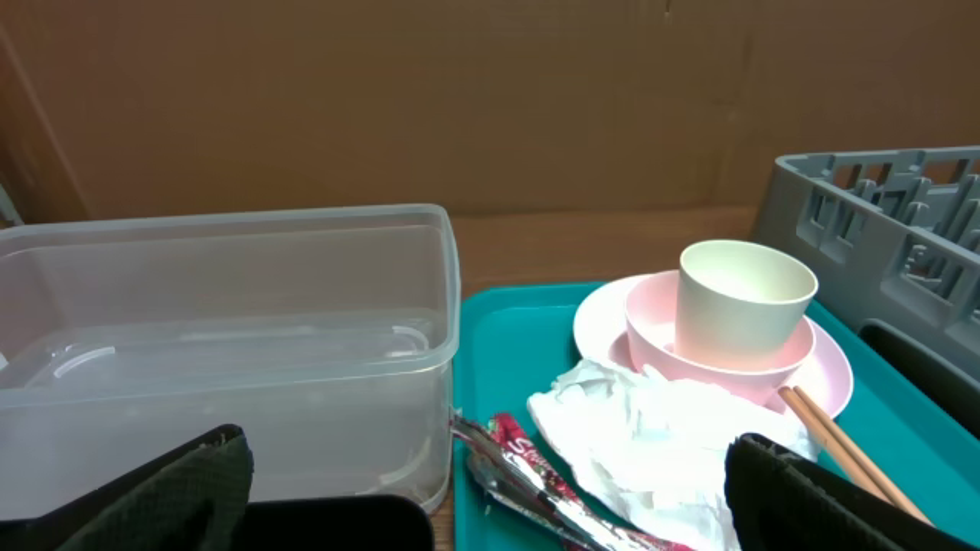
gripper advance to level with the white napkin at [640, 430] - 128 millimeters
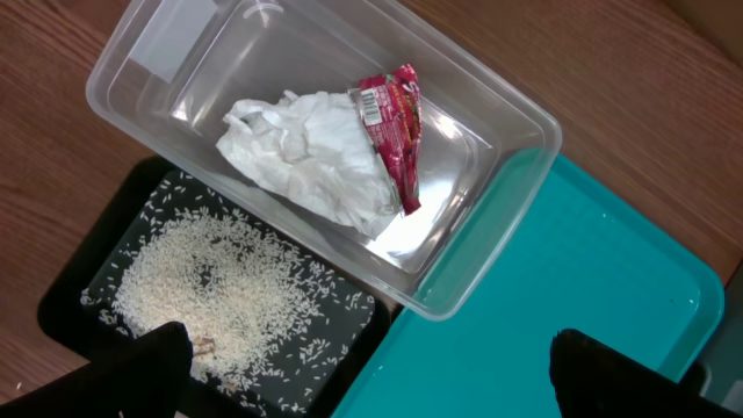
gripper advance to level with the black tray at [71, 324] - 200 millimeters
